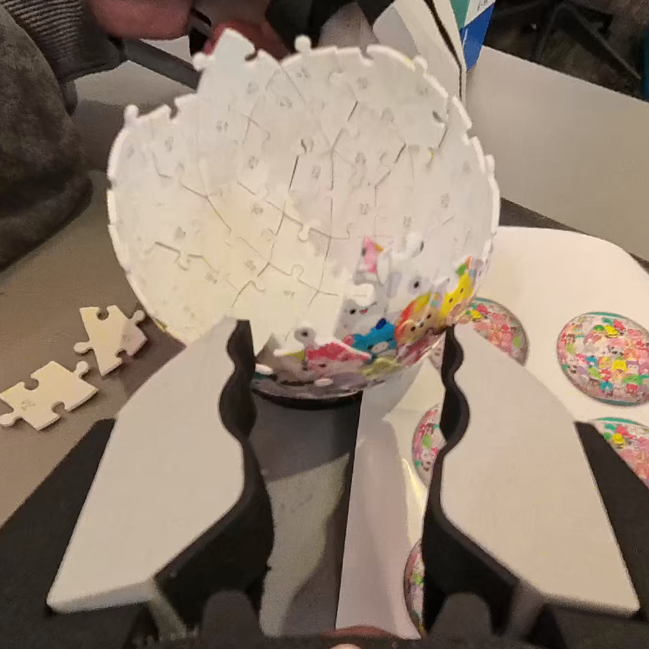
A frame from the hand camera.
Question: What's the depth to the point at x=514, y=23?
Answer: approx. 160.8 centimetres

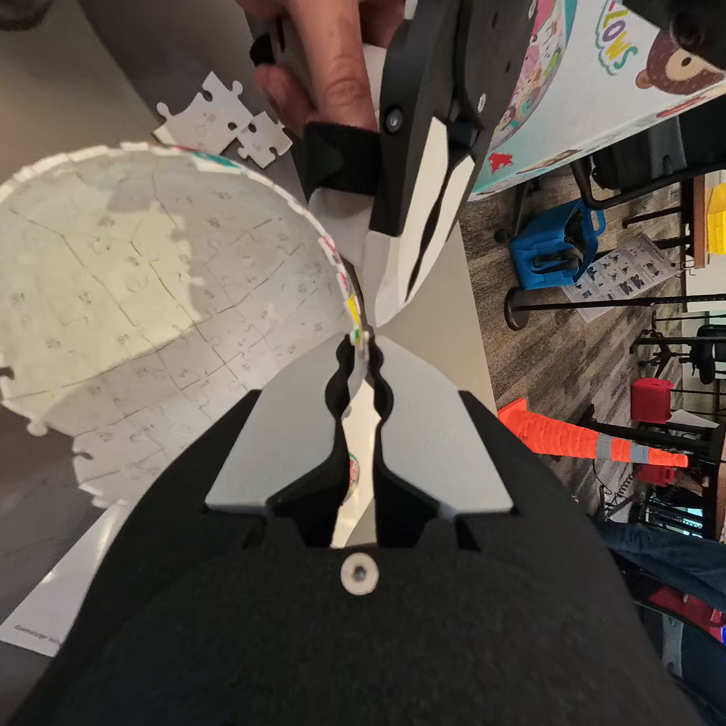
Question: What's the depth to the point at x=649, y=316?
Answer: approx. 364.2 centimetres

